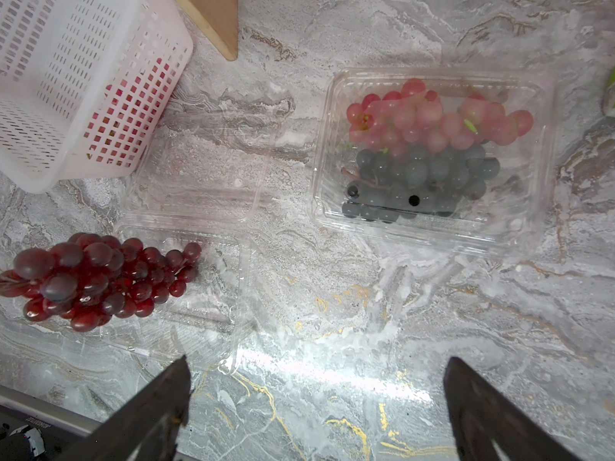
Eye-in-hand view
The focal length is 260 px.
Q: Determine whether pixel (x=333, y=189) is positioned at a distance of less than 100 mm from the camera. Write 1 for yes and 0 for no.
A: 0
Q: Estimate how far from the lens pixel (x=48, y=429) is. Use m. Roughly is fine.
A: Its depth is about 0.38 m.
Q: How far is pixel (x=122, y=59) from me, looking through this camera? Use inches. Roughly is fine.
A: The depth is 10 in.
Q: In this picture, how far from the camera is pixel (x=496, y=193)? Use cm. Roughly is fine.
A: The camera is 24 cm from pixel (x=496, y=193).
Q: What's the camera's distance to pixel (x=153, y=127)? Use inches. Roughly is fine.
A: I'd estimate 14 in.
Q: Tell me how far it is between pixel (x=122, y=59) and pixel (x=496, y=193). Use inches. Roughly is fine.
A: They're about 15 in apart.
